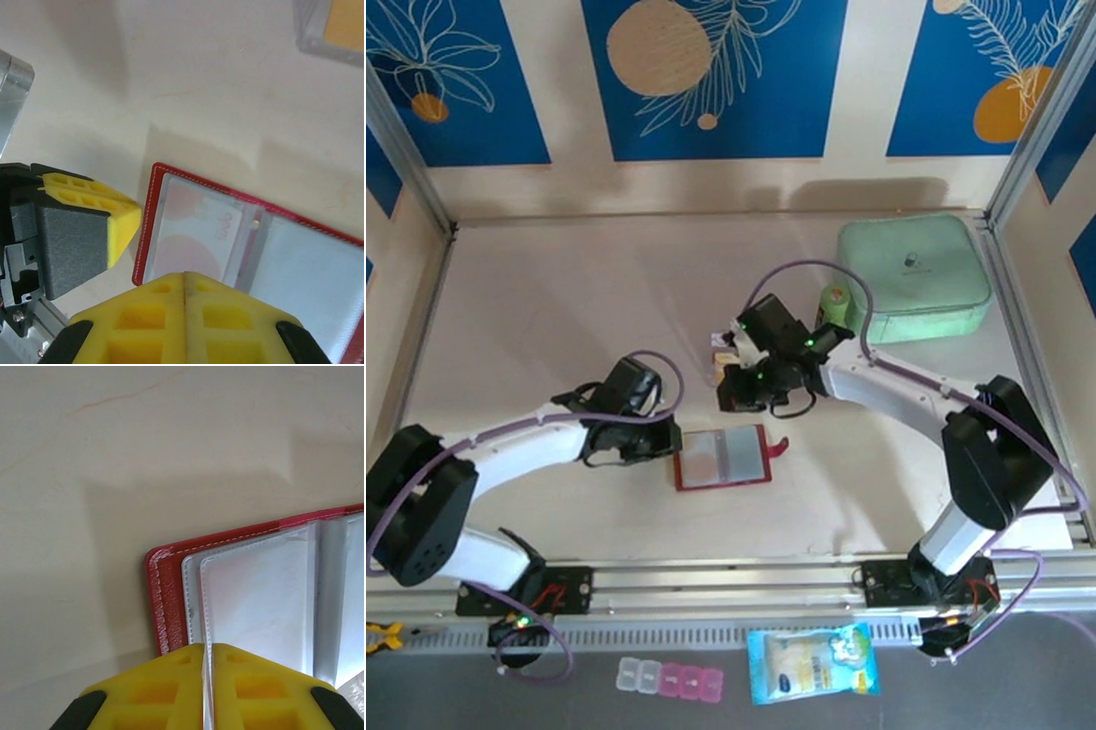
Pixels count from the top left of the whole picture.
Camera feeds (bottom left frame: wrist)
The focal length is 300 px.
The distance of the card holder located at [165, 593] from the surface at [286, 388] is about 9 cm.
Comparing the surface at [192, 418] and the surface at [294, 549], the smaller distance from the camera belongs to the surface at [192, 418].
Straight-line distance, the surface at [294, 549] to the surface at [159, 420]: 7 cm.
Along the camera's viewing axis, the card holder located at [165, 593] is 10 cm out.
